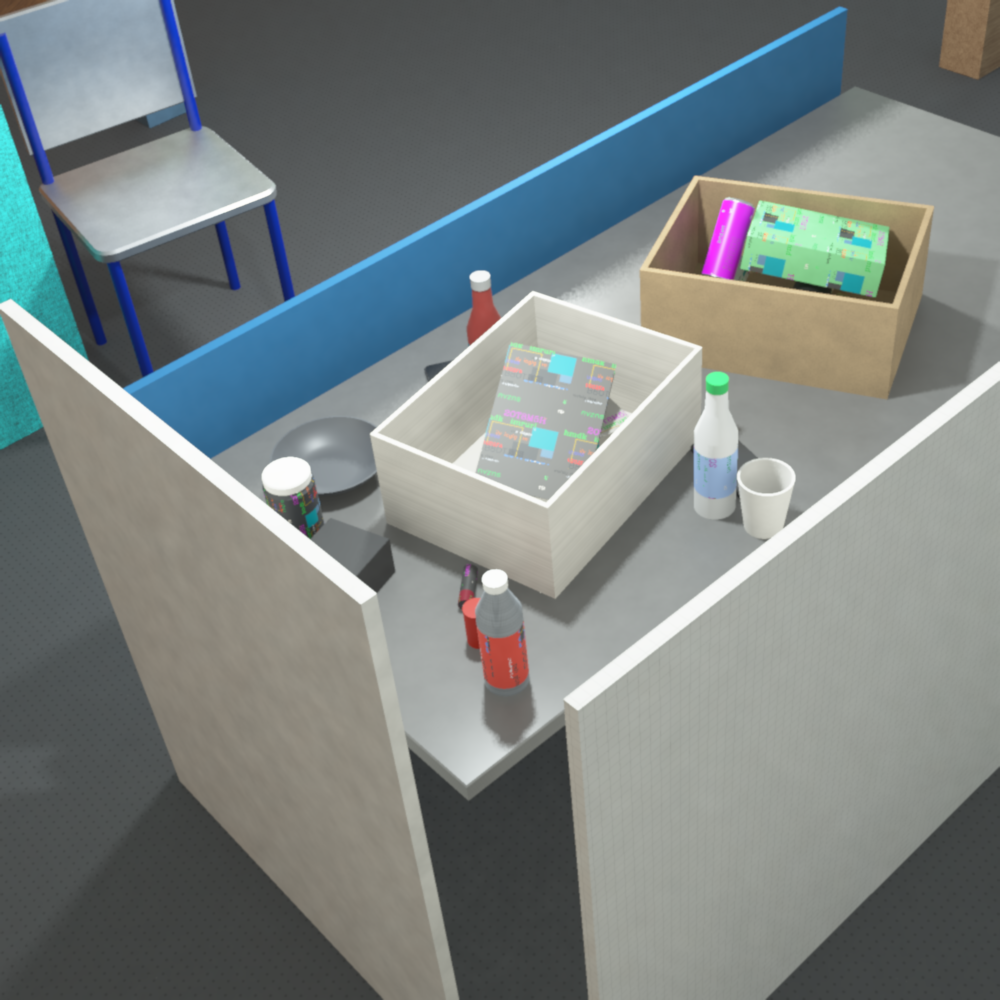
Operator: What's the camera's distance to the spot at x=762, y=826? Reply in plain English.
Robot: The depth of the spot at x=762, y=826 is 1.83 m.
Operator: Between the battery at x=467, y=584 and the can at x=728, y=239, what's closest to the camera? Reply in plain English.
Robot: Of the battery at x=467, y=584 and the can at x=728, y=239, the shallower in depth is the battery.
Operator: Quick check: how far is the battery at x=467, y=584 from the book at x=544, y=419? Reply in plain English.
Robot: The Euclidean distance from the battery at x=467, y=584 to the book at x=544, y=419 measures 0.28 m.
Operator: Could you estimate how far the book at x=544, y=419 is from the camera? Reply in plain English.
Robot: Seen from the camera, the book at x=544, y=419 lies at a depth of 2.07 m.
Operator: Checking: how far is the bottle at x=501, y=637 from my camera right now? Reply in plain English.
Robot: The z-distance from the camera to the bottle at x=501, y=637 is 1.77 m.
Operator: If I'm looking through this camera, how far away is the spot at x=867, y=386? Reply in plain English.
Robot: The spot at x=867, y=386 appears at a camera distance of 2.22 m.
Operator: If I'm looking through this camera, how far away is the spot at x=735, y=504? Reply in plain English.
Robot: In this image, the depth of the spot at x=735, y=504 is roughly 2.07 m.
